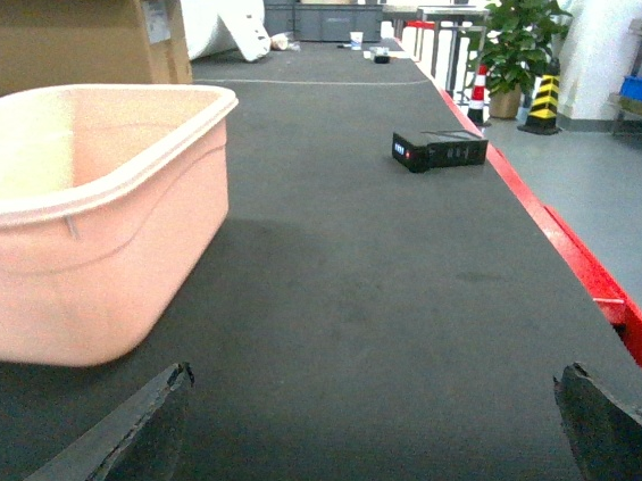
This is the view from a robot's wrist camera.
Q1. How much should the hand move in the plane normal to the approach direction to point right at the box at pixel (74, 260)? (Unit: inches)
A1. left by 6.3, down by 2.2

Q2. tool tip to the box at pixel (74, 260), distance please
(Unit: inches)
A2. 9.0

